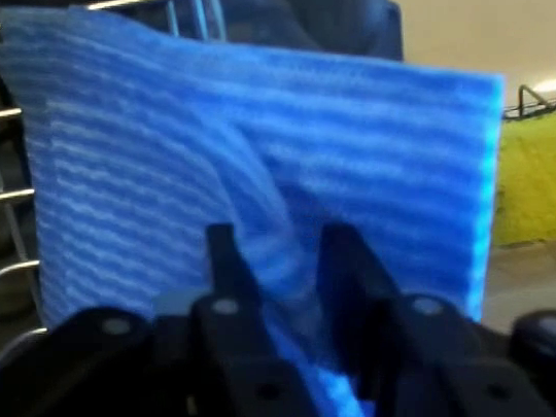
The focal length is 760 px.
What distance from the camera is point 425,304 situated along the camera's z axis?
5.30 inches

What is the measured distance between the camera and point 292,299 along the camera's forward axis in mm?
168

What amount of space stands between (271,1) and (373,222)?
0.109 metres

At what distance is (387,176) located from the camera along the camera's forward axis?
156 millimetres

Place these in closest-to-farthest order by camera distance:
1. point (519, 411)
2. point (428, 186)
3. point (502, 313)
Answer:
point (519, 411) → point (428, 186) → point (502, 313)

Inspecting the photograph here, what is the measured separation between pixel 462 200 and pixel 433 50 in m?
0.395

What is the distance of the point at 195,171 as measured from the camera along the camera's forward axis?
0.179m

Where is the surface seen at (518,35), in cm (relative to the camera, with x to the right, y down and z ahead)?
(15.3, -11.3, 52.9)

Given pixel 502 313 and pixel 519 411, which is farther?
pixel 502 313

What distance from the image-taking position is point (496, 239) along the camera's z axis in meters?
0.410

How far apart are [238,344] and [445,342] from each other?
32 mm

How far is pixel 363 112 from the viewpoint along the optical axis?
0.155 metres

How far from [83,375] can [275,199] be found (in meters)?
0.073

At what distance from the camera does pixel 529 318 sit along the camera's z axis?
134 mm

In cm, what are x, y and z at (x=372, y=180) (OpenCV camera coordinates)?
(1.8, -0.6, 15.8)

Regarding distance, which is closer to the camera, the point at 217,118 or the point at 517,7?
the point at 217,118

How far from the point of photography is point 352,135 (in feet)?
0.515

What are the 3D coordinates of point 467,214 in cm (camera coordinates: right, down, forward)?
(3.5, 0.1, 15.2)

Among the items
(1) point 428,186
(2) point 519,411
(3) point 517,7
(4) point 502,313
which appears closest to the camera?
(2) point 519,411

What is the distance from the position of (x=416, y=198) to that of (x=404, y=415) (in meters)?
0.047

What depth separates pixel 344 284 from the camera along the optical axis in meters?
0.155
